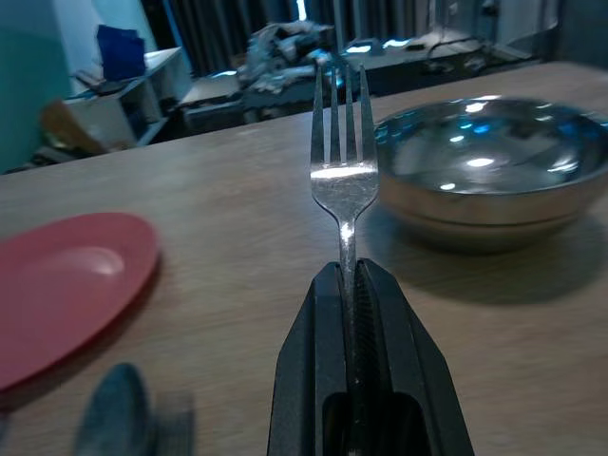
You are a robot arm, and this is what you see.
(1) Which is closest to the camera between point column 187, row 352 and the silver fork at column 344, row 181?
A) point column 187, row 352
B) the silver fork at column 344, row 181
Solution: B
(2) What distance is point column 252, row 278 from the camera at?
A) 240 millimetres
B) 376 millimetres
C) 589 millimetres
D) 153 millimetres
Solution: A
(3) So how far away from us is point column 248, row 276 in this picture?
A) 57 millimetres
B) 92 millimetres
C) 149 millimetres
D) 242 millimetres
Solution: D
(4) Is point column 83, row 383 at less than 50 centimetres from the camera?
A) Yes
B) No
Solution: A
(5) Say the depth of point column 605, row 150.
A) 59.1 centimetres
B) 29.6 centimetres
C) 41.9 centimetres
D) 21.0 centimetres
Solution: D
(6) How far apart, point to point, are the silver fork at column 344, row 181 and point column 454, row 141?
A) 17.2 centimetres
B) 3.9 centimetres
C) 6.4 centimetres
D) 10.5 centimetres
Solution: A
